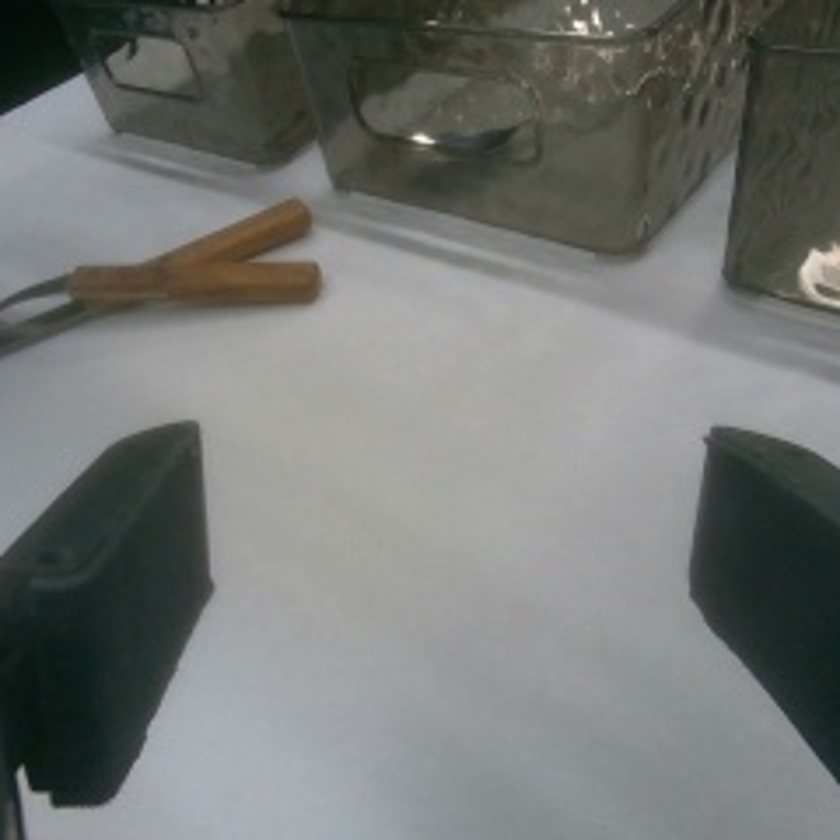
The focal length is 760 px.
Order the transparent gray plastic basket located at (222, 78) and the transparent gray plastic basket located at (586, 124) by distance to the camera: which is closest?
The transparent gray plastic basket located at (586, 124).
